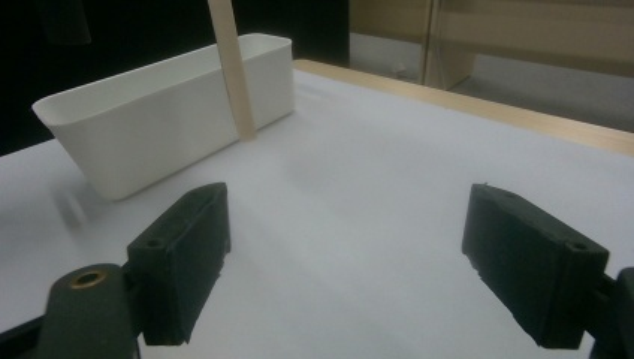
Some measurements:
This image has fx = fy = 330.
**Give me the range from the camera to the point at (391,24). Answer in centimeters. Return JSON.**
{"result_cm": 185.0}

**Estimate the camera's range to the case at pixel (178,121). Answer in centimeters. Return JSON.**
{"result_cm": 34.0}

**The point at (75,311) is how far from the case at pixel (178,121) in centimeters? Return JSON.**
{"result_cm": 31.8}

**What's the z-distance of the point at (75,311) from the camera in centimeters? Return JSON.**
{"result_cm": 5.2}

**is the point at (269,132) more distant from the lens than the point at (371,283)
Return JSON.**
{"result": true}

